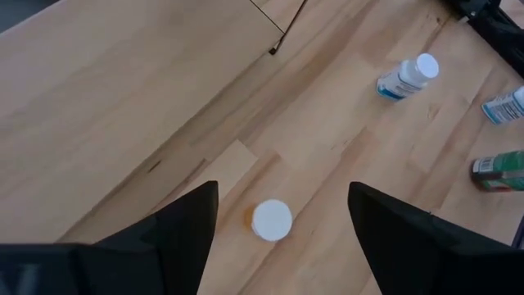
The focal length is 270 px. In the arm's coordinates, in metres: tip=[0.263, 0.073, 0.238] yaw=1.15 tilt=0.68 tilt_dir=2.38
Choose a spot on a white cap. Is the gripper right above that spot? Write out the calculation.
White cap: at (272, 222)
Spot straight below the gripper: (221, 218)
Gap right in the image ≈ 0.049 m
Gap up in the image ≈ -0.006 m
Image right, in the arm's axes = (cos(yaw), sin(yaw)) = (cos(1.15), sin(1.15)) = (0.408, 0.913)
Image up, in the arm's axes = (-sin(yaw), cos(yaw)) = (-0.913, 0.408)
Move = gap right × image right + gap up × image up = 0.049 × (0.408, 0.913) + (-0.006) × (-0.913, 0.408) = (0.025, 0.042) m
New position = tip + move = (0.263, 0.073) + (0.025, 0.042) = (0.288, 0.115) m
Distance to move = √(0.025² + 0.042²) = 0.049 m
Lined up (within 0.02 m)? 0.049 ≥ 0.02, so no
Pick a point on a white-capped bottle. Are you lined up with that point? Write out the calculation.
White-capped bottle: at (404, 81)
Spot straight below the gripper: (221, 218)
Gap right in the image ≈ 0.263 m
Gap up in the image ≈ 0.204 m
Image right, in the arm's axes = (cos(yaw), sin(yaw)) = (cos(1.15), sin(1.15)) = (0.408, 0.913)
Image up, in the arm's axes = (-sin(yaw), cos(yaw)) = (-0.913, 0.408)
Move = gap right × image right + gap up × image up = 0.263 × (0.408, 0.913) + 0.204 × (-0.913, 0.408) = (-0.079, 0.323) m
New position = tip + move = (0.263, 0.073) + (-0.079, 0.323) = (0.184, 0.396) m
Distance to move = √((-0.079)² + 0.323²) = 0.333 m
Lined up (within 0.02 m)? 0.333 ≥ 0.02, so no
